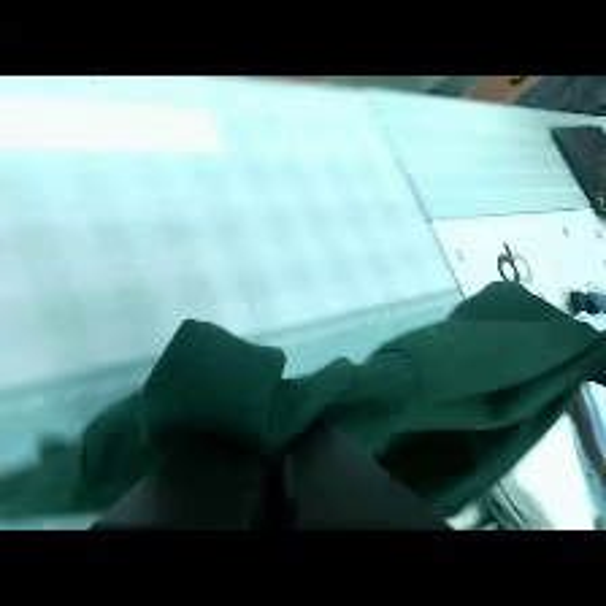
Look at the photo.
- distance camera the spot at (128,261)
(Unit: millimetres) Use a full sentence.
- From where the picture was taken, the spot at (128,261) is about 657 millimeters away.
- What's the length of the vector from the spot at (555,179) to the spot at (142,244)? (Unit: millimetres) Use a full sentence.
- The spot at (555,179) and the spot at (142,244) are 1048 millimeters apart.
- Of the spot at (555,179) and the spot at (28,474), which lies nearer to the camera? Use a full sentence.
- Depth-wise, of the spot at (555,179) and the spot at (28,474), the nearer is the spot at (28,474).
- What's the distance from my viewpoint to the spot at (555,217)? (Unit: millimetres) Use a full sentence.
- The distance from the camera to the spot at (555,217) is 1317 millimeters.
